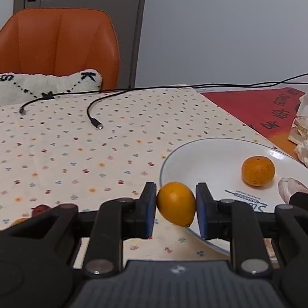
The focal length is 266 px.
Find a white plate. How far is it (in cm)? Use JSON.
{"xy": [201, 163], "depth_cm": 33.6}
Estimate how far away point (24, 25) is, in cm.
75.8
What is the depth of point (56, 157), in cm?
32.6
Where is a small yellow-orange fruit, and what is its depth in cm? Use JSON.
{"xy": [176, 203], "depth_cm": 13.4}
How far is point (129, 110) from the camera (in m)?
0.496
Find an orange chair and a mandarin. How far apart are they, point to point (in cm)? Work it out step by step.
Orange chair: at (51, 49), depth ≈ 82.1 cm
Mandarin: at (258, 171), depth ≈ 31.5 cm
Difference across the image ≈ 63.0 cm
Depth difference = 82.1 - 31.5 = 50.6 cm
Straight-line distance = √(difference across the image² + depth difference²) = √(63.0² + 50.6²) = 80.8 cm
